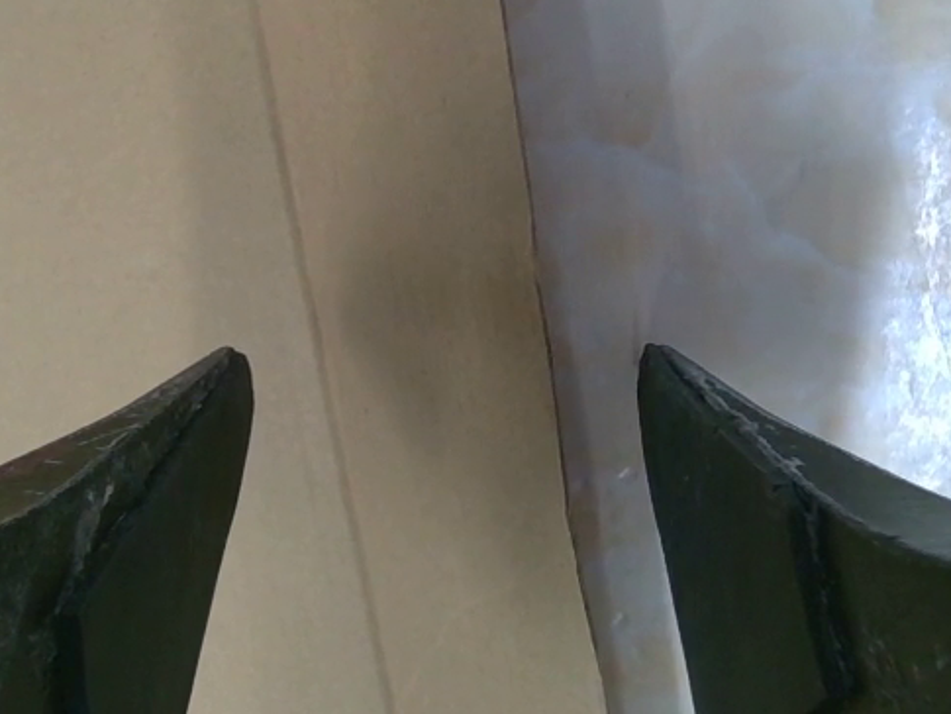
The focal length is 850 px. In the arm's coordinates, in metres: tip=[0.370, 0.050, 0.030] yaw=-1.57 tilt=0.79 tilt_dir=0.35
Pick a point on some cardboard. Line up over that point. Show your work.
Cardboard: pixel (77, 140)
Where the gripper would land: (470, 345)
Gap right in the image ≈ -0.089 m
Gap up in the image ≈ 0.038 m
Image right, in the arm's axes = (cos(yaw), sin(yaw)) = (cos(-1.57), sin(-1.57)) = (0.001, -1.000)
Image up, in the arm's axes = (-sin(yaw), cos(yaw)) = (1.000, 0.001)
Move = gap right × image right + gap up × image up = -0.089 × (0.001, -1.000) + 0.038 × (1.000, 0.001) = (0.038, 0.089) m
New position = tip + move = (0.370, 0.050) + (0.038, 0.089) = (0.408, 0.139) m
Distance to move = √(0.038² + 0.089²) = 0.097 m
Lined up to begin with (within 0.02 m)? 0.097 ≥ 0.02, so no
